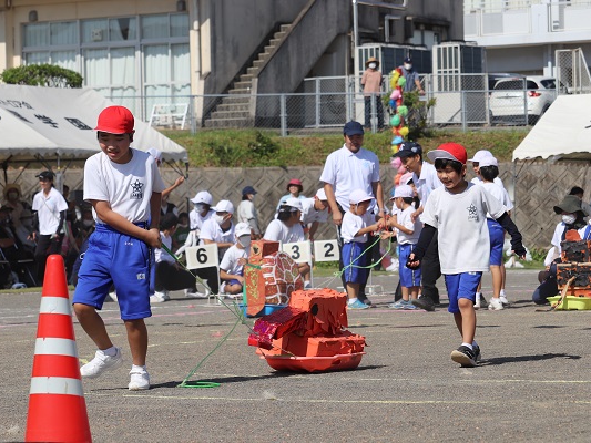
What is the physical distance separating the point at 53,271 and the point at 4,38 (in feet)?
114

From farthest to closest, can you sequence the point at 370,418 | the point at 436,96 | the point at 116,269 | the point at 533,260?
the point at 436,96
the point at 533,260
the point at 116,269
the point at 370,418

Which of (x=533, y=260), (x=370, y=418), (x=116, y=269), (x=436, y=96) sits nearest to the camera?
(x=370, y=418)

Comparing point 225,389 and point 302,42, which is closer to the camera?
point 225,389

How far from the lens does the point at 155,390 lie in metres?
9.77

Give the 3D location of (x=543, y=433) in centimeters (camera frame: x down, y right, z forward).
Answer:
(110, 129, 746)

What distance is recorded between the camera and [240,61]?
39.3 m

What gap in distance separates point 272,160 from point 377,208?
638 inches

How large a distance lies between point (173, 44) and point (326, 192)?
23311 millimetres

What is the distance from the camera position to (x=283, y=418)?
8.26 meters

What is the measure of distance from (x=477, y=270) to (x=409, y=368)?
0.97 metres

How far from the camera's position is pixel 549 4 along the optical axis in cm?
5727

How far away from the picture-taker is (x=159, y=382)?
403 inches

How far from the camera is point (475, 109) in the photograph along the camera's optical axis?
34.8m

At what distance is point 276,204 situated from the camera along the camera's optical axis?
32373 millimetres

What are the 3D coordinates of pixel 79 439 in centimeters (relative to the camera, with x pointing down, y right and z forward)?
(104, -103, 682)

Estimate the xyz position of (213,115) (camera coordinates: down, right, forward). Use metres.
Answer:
(-2.71, -2.10, 36.77)

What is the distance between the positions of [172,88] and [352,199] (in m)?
23.2

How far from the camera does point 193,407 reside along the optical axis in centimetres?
882

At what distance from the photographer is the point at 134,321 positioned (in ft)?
31.9

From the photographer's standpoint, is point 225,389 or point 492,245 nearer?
point 225,389

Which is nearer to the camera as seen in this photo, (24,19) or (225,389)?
(225,389)

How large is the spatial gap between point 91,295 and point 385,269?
1784 centimetres
